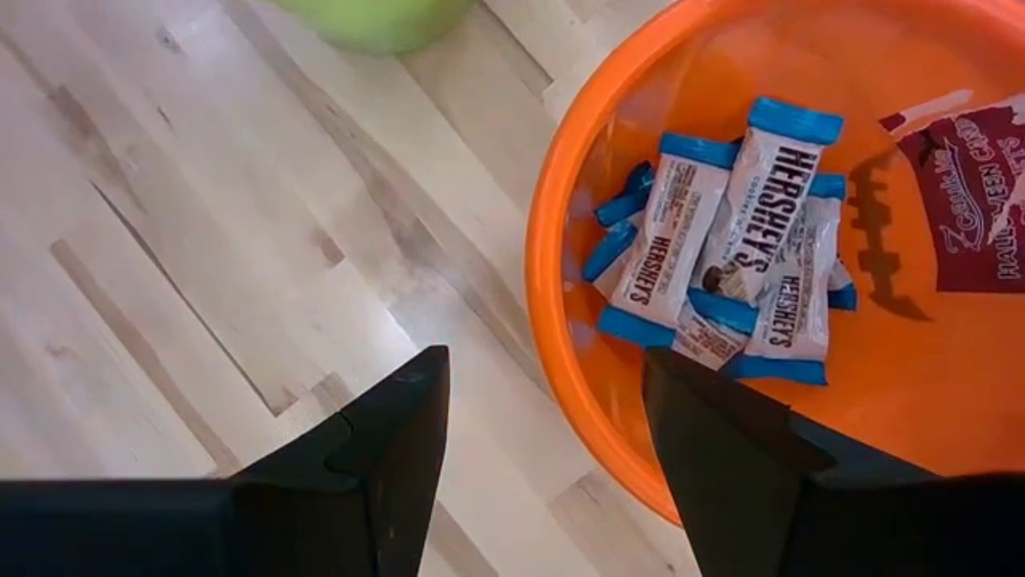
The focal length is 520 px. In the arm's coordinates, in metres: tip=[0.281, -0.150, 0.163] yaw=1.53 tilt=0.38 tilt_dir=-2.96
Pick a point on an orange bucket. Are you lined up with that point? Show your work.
Orange bucket: at (945, 369)
Going straight down, the gripper lands at: (559, 355)
Gap right in the picture ~ 0.135 m
Gap up in the picture ~ -0.008 m
Picture right, in the arm's axes = (cos(yaw), sin(yaw)) = (cos(1.53), sin(1.53)) = (0.041, 0.999)
Picture up, in the arm's axes = (-sin(yaw), cos(yaw)) = (-0.999, 0.041)
Move = gap right * picture right + gap up * picture up = 0.135 * (0.041, 0.999) + (-0.008) * (-0.999, 0.041) = (0.014, 0.135) m
New position = tip + move = (0.281, -0.150) + (0.014, 0.135) = (0.295, -0.015) m
Length of the move = sqrt(0.014**2 + 0.135**2) = 0.136 m
Lined up (within 0.02 m)? 0.136 >= 0.02, so no
